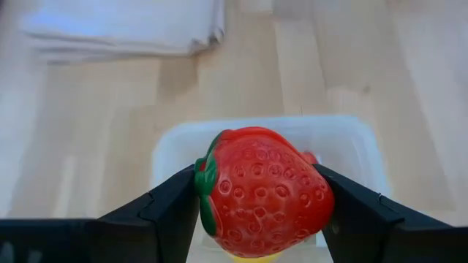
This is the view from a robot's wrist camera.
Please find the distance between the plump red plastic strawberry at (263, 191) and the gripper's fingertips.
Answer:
36 mm
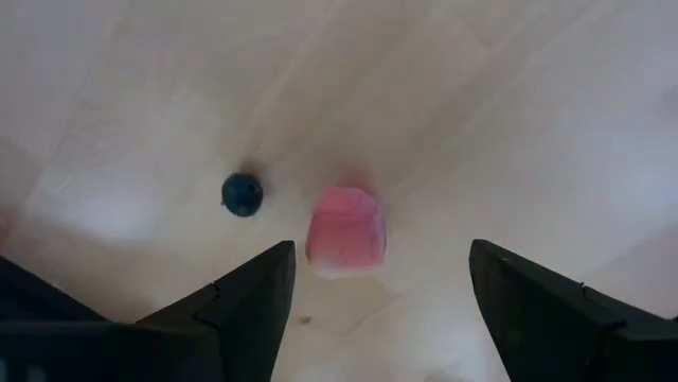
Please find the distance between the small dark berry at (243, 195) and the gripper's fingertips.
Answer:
48 mm
